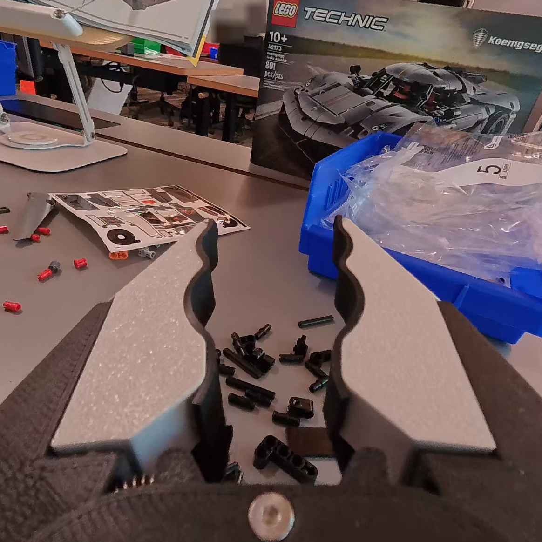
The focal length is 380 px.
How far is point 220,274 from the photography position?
33.8 cm

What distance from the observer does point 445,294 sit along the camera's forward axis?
299 millimetres

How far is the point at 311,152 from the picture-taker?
600 mm

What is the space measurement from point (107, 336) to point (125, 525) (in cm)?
4.1

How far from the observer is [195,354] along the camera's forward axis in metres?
0.078

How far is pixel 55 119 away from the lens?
0.702 metres

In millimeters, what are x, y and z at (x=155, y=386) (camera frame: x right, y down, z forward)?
(-22, 21, 72)

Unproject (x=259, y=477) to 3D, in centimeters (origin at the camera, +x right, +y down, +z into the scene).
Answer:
(-0.6, 10.0, 18.8)

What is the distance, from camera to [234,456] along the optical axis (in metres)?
0.195

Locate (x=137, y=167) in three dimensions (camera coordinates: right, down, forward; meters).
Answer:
(-0.196, -0.154, 0.546)

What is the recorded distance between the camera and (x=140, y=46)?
2.139 meters

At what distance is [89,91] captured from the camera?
2794mm

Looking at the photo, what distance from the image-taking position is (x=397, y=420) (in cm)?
6.7
